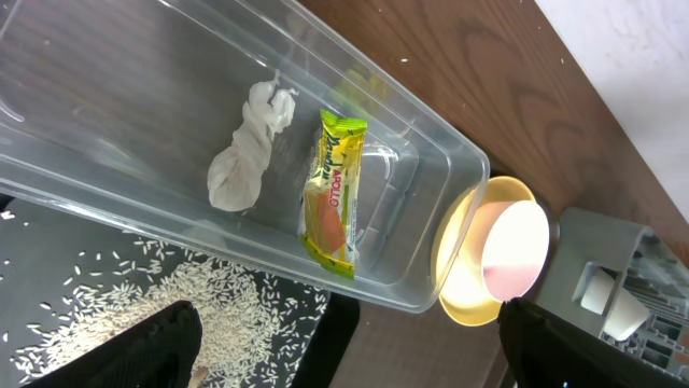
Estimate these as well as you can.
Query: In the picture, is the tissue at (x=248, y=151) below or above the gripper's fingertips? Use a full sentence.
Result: In the picture, the tissue at (x=248, y=151) is above the gripper's fingertips.
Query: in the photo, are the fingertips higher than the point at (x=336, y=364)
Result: Yes.
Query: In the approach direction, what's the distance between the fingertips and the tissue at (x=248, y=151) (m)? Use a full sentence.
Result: Measured along the approach axis, the fingertips are short of the tissue at (x=248, y=151) by 0.165 metres.
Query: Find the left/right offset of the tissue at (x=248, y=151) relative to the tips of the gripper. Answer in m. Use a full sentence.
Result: In the left-right direction, the tissue at (x=248, y=151) is displaced from the claw by 0.070 metres left.
